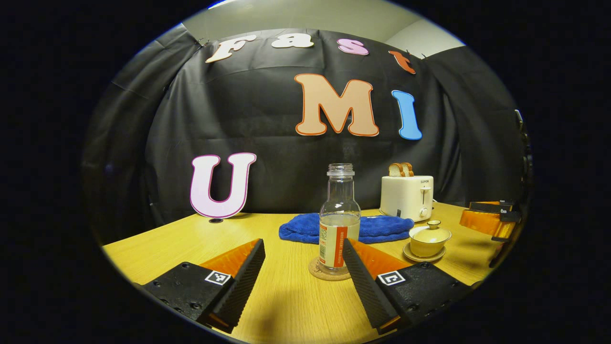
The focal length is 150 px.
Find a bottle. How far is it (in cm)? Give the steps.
Position in the image: (340, 209)
Opposite edges: (319, 218), (360, 219)
Apparent span = √((360 - 319)² + (219 - 218)²) = 41 px
Actual span ≈ 5.2 cm
Distance from the camera = focal length · actual span / apparent span = 150 · 5.2 / 41 = 19.0 cm
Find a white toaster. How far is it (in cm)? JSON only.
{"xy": [406, 202], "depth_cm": 36.4}
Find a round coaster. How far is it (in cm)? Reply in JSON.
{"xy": [312, 266], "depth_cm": 21.2}
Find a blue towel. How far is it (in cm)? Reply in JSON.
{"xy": [384, 228], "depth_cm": 29.8}
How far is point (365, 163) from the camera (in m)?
0.579
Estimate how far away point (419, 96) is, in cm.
54.3
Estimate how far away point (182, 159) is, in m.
0.548
